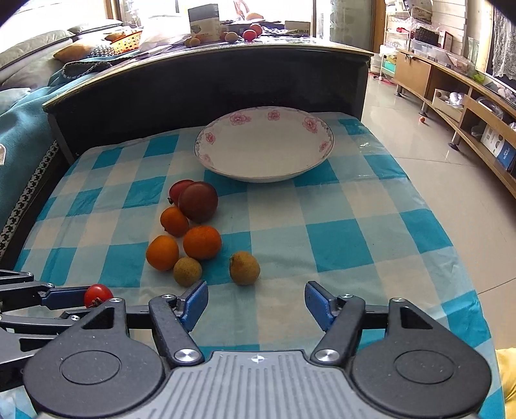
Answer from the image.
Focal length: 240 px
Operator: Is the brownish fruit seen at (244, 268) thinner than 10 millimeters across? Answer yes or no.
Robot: no
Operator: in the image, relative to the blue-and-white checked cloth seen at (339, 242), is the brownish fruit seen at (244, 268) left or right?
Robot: left
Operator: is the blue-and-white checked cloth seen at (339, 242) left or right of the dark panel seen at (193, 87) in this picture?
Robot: right
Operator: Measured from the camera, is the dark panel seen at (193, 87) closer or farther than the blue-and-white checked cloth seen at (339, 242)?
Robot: farther
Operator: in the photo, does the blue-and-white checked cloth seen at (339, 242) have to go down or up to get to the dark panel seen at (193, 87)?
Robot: up
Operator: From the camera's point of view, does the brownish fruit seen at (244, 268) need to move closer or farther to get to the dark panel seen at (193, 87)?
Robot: farther
